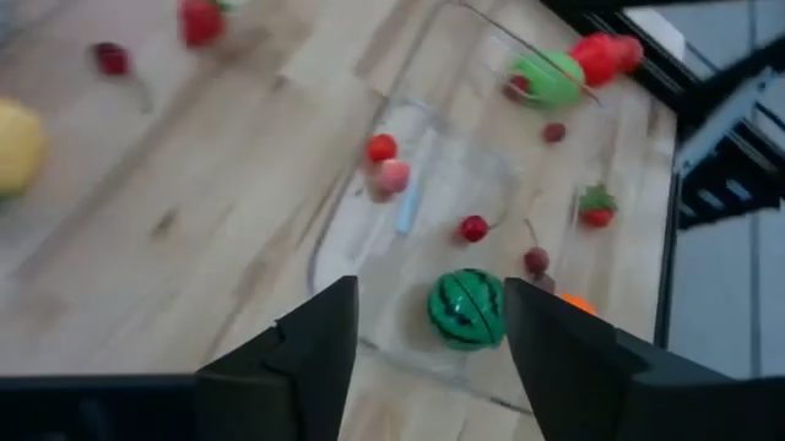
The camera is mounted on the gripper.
If some code reports x(the small pink fruit at 394,169) < x(the strawberry at 597,202) for this photo, which way across the image, left or right, does its x-axis run?
right
If the image were rotated 180 degrees in its own plane, which side of the strawberry at 597,202 would the small pink fruit at 394,169 be on, left or right?
right
